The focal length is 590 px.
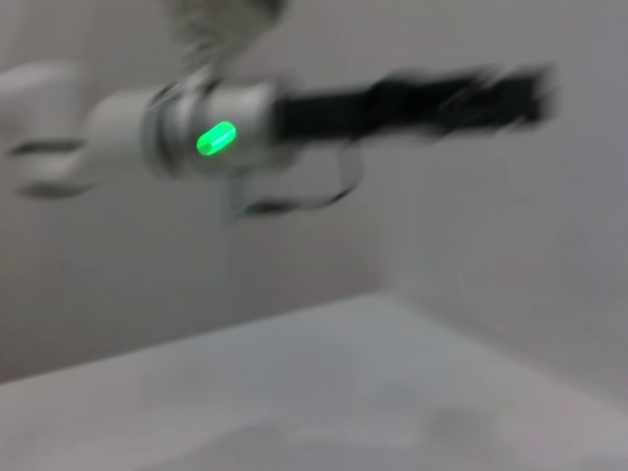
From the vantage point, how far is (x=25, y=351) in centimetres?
106.2

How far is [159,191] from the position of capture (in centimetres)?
104.7

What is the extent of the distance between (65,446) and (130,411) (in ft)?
0.23

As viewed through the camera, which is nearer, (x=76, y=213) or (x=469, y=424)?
(x=469, y=424)

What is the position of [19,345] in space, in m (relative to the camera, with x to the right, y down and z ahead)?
(-0.531, 0.192, 1.058)

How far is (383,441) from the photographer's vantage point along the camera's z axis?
51.0 cm

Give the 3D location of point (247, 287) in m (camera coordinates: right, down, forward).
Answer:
(-0.135, 0.093, 1.103)

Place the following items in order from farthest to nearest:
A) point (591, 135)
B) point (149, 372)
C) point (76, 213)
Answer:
point (76, 213), point (149, 372), point (591, 135)

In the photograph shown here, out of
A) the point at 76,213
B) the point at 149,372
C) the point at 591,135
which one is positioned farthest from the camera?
the point at 76,213

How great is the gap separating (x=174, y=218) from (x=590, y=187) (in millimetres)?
741

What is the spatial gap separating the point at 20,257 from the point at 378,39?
0.71 metres

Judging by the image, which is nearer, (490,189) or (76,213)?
(490,189)

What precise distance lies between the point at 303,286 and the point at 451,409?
514 mm

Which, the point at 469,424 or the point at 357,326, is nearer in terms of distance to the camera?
the point at 469,424

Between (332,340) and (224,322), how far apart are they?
0.42 meters

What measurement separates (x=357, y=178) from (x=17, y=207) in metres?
0.59

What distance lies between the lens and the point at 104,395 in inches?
25.94

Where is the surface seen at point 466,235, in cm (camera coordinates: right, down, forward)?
(16.0, -0.1, 65.4)

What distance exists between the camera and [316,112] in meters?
0.37

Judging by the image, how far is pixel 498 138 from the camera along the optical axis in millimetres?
580

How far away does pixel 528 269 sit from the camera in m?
0.58

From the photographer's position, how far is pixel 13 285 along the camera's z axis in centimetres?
103.2

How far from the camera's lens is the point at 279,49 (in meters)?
0.90
